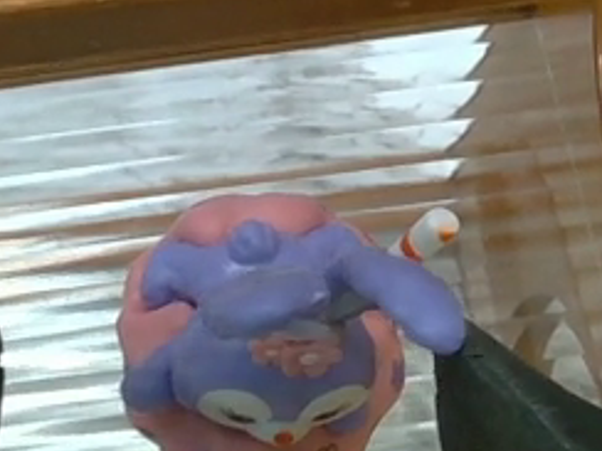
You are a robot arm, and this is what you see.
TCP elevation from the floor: 21.4cm
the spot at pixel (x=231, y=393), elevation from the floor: 20.3cm
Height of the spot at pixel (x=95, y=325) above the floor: 0.0cm
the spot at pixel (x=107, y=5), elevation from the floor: 29.2cm
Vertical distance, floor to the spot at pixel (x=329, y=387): 20.4cm
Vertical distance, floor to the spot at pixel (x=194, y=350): 20.5cm
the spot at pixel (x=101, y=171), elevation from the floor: 0.0cm
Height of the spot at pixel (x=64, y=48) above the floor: 28.7cm
